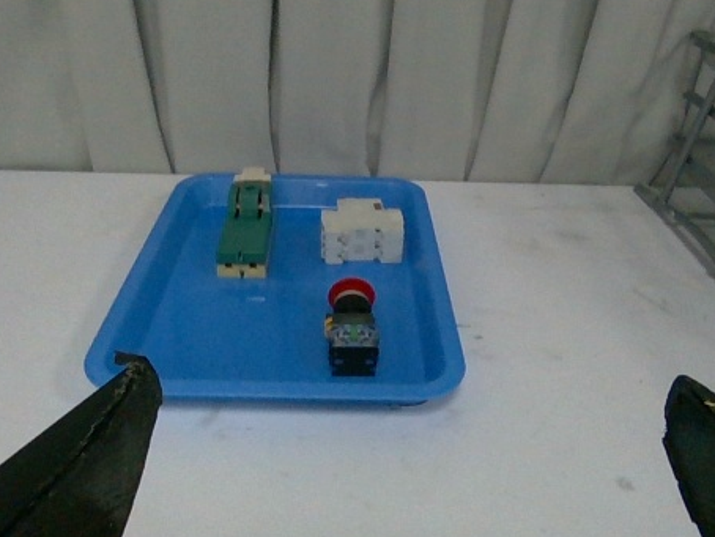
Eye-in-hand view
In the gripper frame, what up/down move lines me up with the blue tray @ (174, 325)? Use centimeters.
24.1 cm down.
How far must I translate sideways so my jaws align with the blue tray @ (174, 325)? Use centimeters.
14.4 cm to the left.
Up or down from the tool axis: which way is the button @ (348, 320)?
Down.
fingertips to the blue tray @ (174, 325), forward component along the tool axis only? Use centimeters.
32.1 cm.
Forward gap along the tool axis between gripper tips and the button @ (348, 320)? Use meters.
0.294 m.
